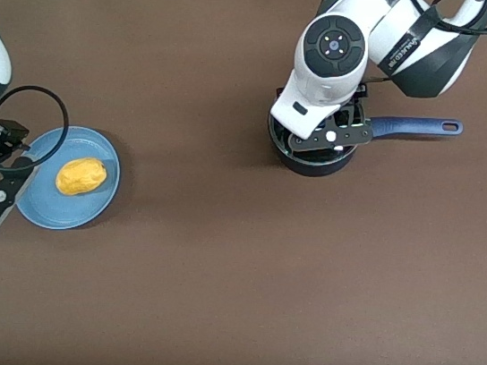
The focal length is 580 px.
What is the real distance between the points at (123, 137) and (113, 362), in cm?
41.3
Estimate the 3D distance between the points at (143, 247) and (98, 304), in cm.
12.3
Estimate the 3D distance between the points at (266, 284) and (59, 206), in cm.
41.1
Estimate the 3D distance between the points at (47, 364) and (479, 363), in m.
0.733
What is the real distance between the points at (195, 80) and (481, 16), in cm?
65.4
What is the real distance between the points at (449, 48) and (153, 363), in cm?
71.3
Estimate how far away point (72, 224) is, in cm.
106.0
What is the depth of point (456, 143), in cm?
112.4
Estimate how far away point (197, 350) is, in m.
1.000
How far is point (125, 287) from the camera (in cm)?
103.3
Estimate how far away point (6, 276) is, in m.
1.041
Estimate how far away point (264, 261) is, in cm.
104.9
